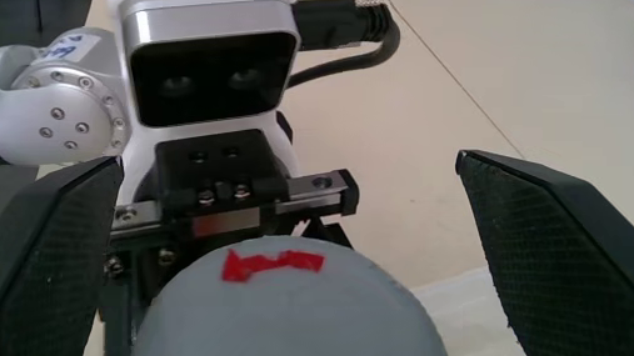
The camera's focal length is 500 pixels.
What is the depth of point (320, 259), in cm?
9.0
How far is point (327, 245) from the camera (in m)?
0.093
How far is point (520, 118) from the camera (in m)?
0.461
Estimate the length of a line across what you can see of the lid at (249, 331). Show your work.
Real size ≈ 5.0 cm
Opposite edges: (139, 331), (437, 331)
Size in pixels = 437 - 139 = 298 px
